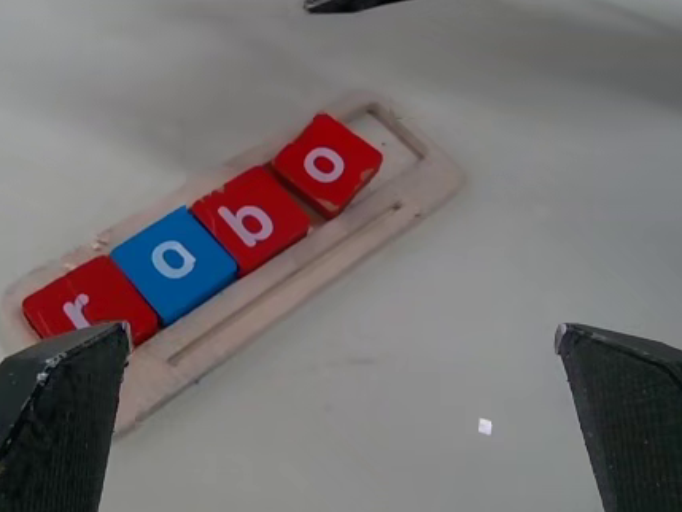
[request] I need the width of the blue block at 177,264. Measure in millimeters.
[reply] Best guess: 29 millimeters.
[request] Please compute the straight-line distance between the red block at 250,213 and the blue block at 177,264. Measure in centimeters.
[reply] Roughly 3.0 centimeters.
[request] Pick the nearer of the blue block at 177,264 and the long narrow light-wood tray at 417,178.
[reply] That's the blue block.
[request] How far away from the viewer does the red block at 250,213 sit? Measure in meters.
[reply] 0.204 meters or so.
